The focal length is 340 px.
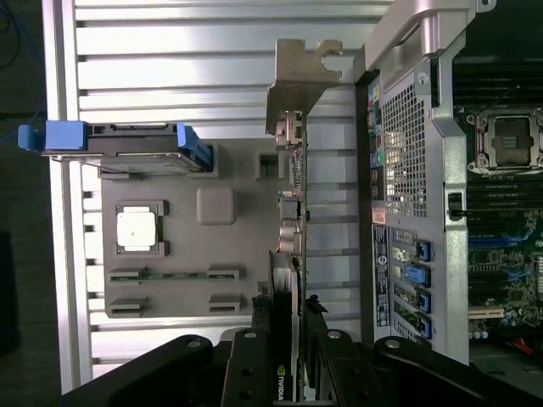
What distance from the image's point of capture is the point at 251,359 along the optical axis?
0.091 m

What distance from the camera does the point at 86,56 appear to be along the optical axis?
393 mm

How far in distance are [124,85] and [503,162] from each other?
0.454m

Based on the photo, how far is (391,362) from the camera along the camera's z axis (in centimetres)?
9.5

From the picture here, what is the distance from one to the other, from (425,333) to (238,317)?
8.49 inches

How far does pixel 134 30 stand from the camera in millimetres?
391

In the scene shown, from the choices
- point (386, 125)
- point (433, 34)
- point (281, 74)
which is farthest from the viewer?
point (386, 125)

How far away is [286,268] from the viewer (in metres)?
0.141

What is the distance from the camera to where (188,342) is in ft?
0.329

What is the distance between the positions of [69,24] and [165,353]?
44.5 centimetres

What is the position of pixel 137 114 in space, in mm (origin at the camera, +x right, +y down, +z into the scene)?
(-159, -110, 394)

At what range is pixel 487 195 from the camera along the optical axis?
1.269 feet

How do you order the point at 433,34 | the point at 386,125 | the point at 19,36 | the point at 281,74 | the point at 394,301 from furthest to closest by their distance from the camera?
the point at 19,36 > the point at 394,301 > the point at 386,125 > the point at 433,34 > the point at 281,74

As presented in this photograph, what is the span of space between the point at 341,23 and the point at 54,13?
0.340 m

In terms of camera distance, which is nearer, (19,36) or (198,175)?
(198,175)

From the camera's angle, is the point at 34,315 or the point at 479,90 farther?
the point at 34,315

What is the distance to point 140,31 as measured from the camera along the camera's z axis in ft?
1.284

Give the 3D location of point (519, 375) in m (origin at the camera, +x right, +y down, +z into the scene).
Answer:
(0.248, 0.167, 0.329)

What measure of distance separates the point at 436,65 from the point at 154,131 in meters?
0.215

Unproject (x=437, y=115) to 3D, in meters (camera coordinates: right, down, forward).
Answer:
(0.125, -0.069, 0.248)

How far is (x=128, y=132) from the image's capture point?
0.239 meters

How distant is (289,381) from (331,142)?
0.314 meters

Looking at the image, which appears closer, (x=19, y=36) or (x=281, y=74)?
(x=281, y=74)
